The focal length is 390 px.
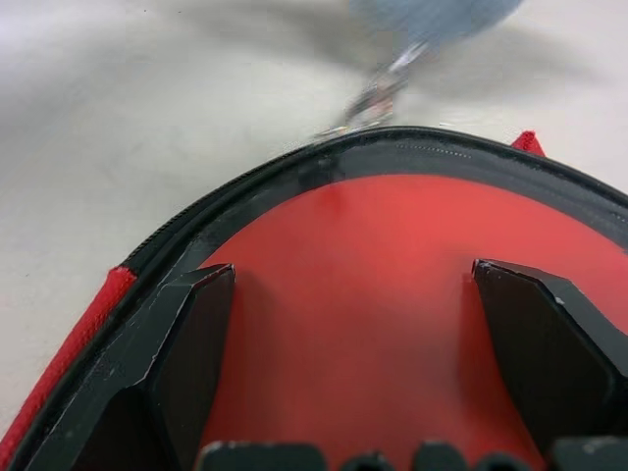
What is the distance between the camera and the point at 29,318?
0.106 meters

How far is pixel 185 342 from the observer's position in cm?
6.7

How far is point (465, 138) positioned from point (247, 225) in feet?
0.267

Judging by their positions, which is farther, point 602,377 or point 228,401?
point 228,401

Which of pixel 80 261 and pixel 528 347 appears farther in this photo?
pixel 80 261

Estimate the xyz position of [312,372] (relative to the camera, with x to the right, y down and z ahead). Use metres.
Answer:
(0.001, 0.032, 0.089)

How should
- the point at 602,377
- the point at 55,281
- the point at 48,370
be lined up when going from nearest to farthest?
the point at 602,377 → the point at 48,370 → the point at 55,281

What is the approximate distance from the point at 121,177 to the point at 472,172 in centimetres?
12.2

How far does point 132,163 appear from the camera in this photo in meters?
0.141

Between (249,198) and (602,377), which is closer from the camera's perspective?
(602,377)

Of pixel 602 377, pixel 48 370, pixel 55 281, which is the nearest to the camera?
pixel 602 377

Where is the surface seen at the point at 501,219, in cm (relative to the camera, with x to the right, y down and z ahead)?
(6.0, -0.5, 12.0)

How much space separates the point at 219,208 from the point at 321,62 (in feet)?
0.336

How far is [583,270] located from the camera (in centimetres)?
11.1

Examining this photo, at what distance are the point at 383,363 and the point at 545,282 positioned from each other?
39 mm

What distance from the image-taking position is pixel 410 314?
0.098 m

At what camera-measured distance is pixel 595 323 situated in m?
0.065

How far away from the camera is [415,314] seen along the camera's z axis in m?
0.098

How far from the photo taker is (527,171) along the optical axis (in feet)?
0.431

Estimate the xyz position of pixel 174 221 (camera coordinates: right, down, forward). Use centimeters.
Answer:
(-3.7, -0.4, 10.5)

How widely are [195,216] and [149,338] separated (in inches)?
1.90

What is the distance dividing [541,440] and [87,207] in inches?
5.48

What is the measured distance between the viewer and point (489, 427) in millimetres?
84
